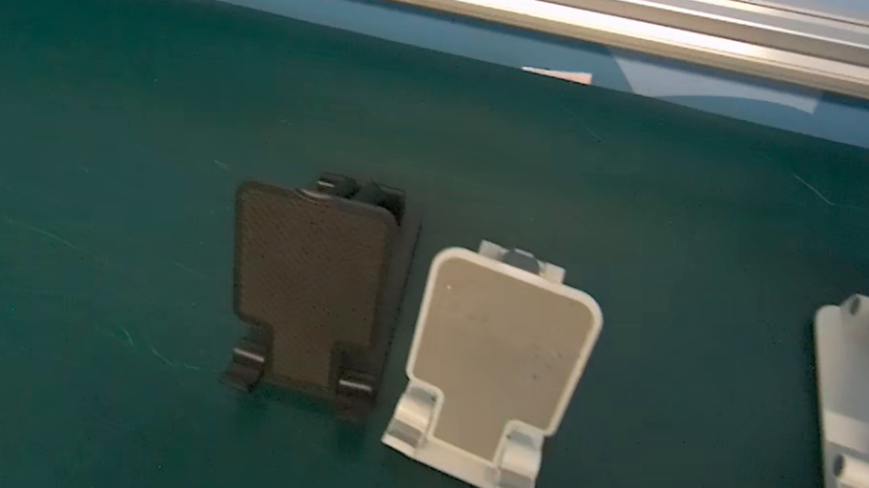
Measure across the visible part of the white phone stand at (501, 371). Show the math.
Real span ~ 6.7 cm
Edge pixels: (412, 336), (571, 399)
Span in pixels = sqrt((571 - 412)**2 + (399 - 336)**2) = 171 px
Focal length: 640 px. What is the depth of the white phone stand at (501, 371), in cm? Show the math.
Distance from the camera = focal length * real span / span in pixels = 640 * 6.7 / 171 = 25.1 cm
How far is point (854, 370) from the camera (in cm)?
32.1
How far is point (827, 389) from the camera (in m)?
0.316
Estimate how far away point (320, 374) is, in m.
0.294
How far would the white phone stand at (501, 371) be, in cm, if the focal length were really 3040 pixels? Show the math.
Distance from the camera = focal length * real span / span in pixels = 3040 * 6.7 / 171 = 119.1 cm
